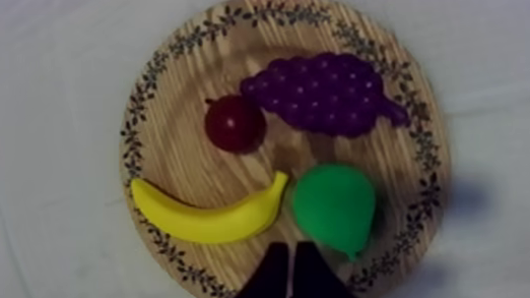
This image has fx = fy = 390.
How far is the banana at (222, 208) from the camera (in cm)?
38.4
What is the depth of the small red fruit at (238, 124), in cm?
35.1
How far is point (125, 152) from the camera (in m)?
0.40
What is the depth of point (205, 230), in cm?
36.2
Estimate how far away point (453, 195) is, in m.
0.34
